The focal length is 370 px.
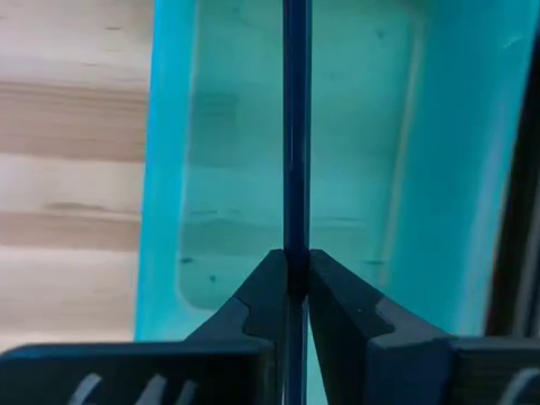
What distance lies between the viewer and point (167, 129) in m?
0.173

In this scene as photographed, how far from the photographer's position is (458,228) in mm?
188

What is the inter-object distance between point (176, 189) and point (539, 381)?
163 mm

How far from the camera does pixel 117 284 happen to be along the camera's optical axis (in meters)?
0.182

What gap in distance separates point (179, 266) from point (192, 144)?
6.2 cm

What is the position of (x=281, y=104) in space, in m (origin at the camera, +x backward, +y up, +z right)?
(-0.181, 0.049, 0.006)

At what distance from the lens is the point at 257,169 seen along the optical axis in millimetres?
185

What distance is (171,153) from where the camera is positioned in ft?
0.576

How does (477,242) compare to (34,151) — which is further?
(477,242)

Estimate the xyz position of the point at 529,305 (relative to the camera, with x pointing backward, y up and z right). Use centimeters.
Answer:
(-20.8, -5.9, 14.8)

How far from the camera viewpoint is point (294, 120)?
3.97 inches

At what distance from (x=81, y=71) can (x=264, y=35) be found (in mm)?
87

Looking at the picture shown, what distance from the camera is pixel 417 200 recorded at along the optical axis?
19.4cm

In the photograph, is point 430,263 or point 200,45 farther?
point 430,263

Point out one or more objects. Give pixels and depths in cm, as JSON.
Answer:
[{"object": "thin dark stick", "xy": [295, 134], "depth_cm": 10.1}]

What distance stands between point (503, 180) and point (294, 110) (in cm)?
14.4

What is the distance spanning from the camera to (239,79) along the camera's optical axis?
0.176 m

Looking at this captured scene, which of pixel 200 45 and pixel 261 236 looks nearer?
pixel 200 45
